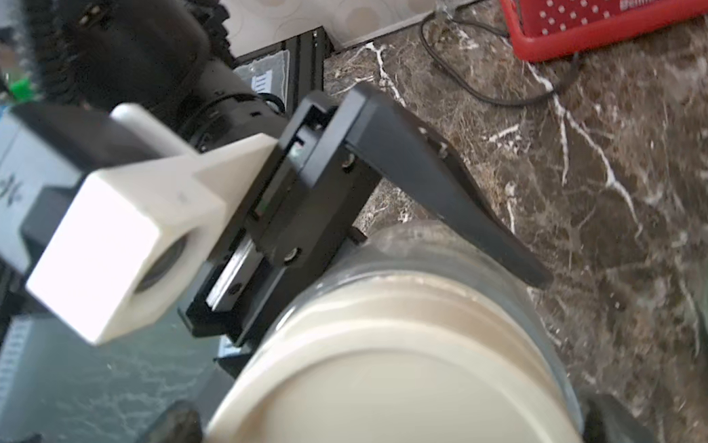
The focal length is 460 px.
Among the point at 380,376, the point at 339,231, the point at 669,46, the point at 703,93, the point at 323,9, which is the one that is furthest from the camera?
the point at 323,9

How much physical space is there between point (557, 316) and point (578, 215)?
0.328 feet

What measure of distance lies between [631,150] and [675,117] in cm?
5.9

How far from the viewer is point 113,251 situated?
0.12 metres

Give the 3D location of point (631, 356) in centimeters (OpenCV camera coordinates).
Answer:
(24.0, 10.7, 39.0)

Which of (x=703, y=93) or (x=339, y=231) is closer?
(x=339, y=231)

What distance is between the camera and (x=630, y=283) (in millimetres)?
411

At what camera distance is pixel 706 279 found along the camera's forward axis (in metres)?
0.39

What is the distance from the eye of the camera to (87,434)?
0.59 meters

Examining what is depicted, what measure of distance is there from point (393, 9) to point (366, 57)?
110mm

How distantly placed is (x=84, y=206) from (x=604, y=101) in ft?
1.73

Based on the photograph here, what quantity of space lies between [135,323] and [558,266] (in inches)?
16.05

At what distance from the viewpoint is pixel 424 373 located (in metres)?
0.09

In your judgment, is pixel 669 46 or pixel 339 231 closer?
pixel 339 231

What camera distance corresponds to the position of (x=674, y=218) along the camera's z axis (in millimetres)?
414

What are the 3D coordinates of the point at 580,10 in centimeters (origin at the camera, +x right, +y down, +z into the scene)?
(25.8, -22.3, 47.6)

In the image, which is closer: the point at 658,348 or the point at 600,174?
the point at 658,348

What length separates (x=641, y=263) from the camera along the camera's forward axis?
41.2cm

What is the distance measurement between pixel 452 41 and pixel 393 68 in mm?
92

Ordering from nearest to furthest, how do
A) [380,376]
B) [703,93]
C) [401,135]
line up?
[380,376] → [401,135] → [703,93]

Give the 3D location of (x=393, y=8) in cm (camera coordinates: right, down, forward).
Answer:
(6.6, -32.7, 71.1)

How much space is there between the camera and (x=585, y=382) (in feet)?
1.31

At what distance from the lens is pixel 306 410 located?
94mm
